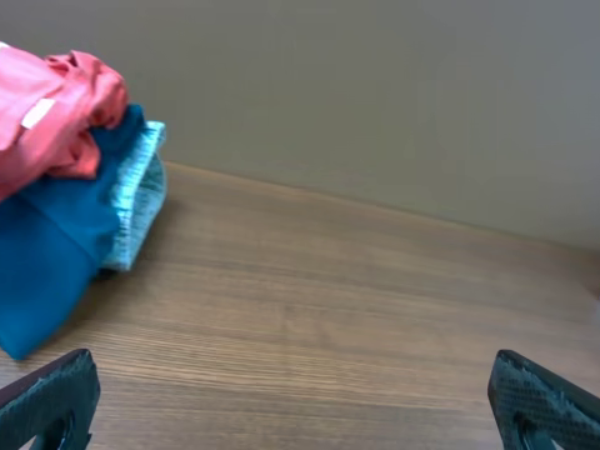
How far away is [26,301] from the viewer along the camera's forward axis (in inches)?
10.40

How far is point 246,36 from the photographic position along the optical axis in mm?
523

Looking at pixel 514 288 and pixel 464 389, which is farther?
pixel 514 288

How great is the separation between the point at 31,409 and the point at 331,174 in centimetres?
58.2

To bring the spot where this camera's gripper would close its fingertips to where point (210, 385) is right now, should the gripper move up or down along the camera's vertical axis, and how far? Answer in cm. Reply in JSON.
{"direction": "down", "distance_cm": 8.2}

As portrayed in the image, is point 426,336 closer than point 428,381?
No

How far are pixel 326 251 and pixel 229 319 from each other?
0.180 metres

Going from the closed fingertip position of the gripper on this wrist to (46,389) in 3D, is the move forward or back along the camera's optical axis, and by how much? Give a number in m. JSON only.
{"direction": "back", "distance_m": 0.019}

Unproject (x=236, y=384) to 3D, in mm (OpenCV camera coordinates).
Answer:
(-47, 118, 298)

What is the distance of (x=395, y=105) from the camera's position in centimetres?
59.0

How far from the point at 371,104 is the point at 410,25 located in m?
0.112

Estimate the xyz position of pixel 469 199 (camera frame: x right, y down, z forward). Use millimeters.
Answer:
(285, -43, 685)

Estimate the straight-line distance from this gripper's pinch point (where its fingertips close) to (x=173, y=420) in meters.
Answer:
0.205

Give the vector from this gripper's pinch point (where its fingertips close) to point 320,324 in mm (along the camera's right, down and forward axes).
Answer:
(21, 59, 286)

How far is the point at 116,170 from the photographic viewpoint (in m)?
0.357

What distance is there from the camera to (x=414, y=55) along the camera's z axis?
557 mm

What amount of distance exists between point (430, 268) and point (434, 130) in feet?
0.716

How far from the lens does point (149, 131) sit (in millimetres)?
430

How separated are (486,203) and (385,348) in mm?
424

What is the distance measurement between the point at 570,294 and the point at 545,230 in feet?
0.598

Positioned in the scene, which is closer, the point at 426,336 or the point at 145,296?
the point at 145,296

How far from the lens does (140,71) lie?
53.1 cm

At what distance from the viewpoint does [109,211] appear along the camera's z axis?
1.028ft

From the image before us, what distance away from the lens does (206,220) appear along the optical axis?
0.481m

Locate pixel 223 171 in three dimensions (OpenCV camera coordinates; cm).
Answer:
(-11.6, -8.0, 61.2)

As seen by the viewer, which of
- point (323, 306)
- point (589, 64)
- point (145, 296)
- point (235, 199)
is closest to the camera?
point (145, 296)

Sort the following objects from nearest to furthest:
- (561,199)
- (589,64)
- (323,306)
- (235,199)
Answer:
(323,306) → (235,199) → (589,64) → (561,199)
